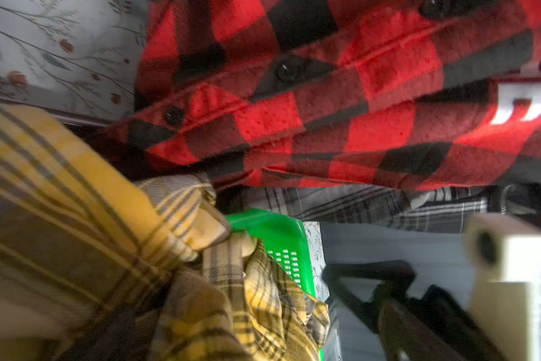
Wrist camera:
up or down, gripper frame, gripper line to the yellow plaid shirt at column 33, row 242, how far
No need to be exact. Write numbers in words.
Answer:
Up: two centimetres.
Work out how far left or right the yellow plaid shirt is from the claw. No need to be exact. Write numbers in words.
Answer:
Left: eight centimetres.
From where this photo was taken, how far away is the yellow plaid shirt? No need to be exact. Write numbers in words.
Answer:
Ten centimetres.
